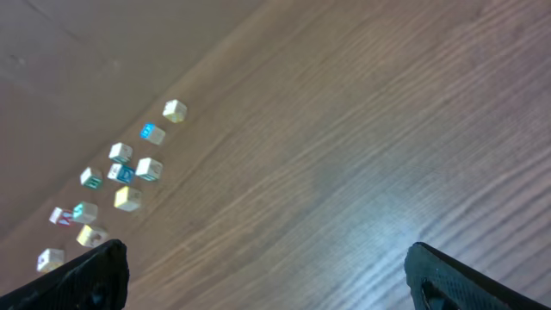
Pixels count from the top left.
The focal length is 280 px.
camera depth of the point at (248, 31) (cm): 57.5
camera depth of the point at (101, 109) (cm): 61.6
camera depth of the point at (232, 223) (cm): 38.5
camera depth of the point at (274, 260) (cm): 32.9
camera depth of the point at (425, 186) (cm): 28.1
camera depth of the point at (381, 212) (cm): 29.2
